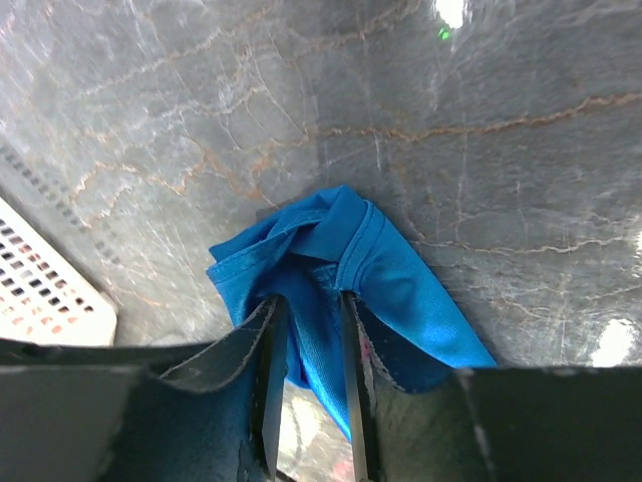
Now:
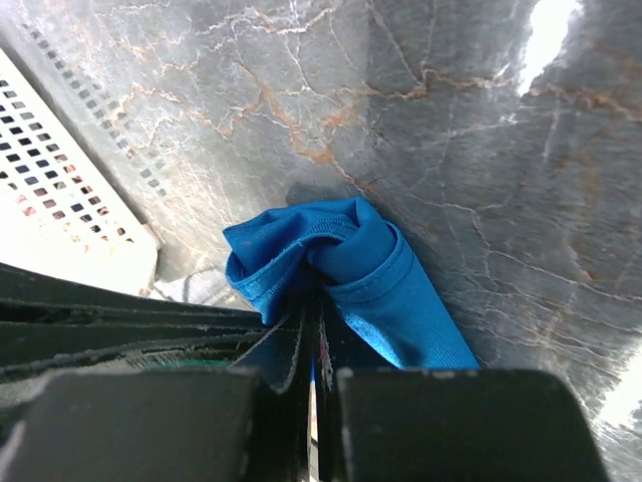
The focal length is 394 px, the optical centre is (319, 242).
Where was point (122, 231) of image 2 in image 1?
[81, 301]
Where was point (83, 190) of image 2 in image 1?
[40, 267]
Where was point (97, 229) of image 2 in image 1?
[56, 301]
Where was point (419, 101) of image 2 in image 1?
[306, 146]
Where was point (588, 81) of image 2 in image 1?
[384, 124]
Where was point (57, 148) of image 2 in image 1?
[12, 231]
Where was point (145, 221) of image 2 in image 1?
[103, 289]
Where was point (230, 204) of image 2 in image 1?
[186, 249]
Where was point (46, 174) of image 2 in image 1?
[3, 256]
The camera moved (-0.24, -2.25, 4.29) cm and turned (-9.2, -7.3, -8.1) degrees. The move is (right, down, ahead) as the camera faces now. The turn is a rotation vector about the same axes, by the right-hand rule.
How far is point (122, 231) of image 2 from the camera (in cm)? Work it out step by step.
In image 1: (81, 301)
Lens distortion: small
With the camera's turn undone = (81, 301) rotated by (9.2, 7.3, 8.1) degrees = (145, 207)
Parallax in y = 207 - 231 = -24 px
Pixels from centre = 207 - 242 = -35 px
Depth = (focal length * move down - pixels from centre * move ahead) / parallax = (394 * (-2.25) - (-35) * 4.29) / (-24) = (-886.5 - (-150.15)) / (-24) = -736.35 / (-24) = 30.7 cm
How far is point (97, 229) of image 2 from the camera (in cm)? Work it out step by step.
In image 1: (56, 301)
Lens distortion: small
With the camera's turn undone = (56, 301) rotated by (9.2, 7.3, 8.1) degrees = (123, 204)
Parallax in x = 123 - 97 = 26 px
Pixels from centre = 123 - 319 = -196 px
Depth = (focal length * move right - pixels from centre * move ahead) / parallax = (394 * (-0.24) - (-196) * 4.29) / 26 = (-94.56 - (-840.84)) / 26 = 746.28 / 26 = 28.7 cm
